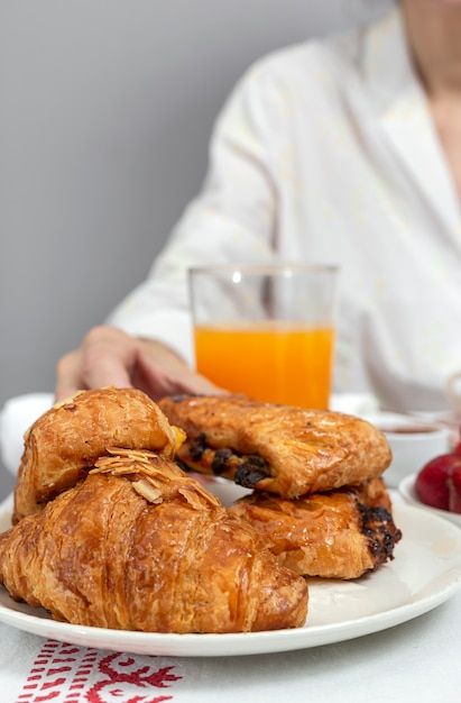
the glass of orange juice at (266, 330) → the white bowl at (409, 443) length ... 143 mm
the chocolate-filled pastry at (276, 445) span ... 100 mm
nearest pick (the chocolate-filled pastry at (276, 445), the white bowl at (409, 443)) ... the chocolate-filled pastry
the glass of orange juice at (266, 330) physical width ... 97 mm
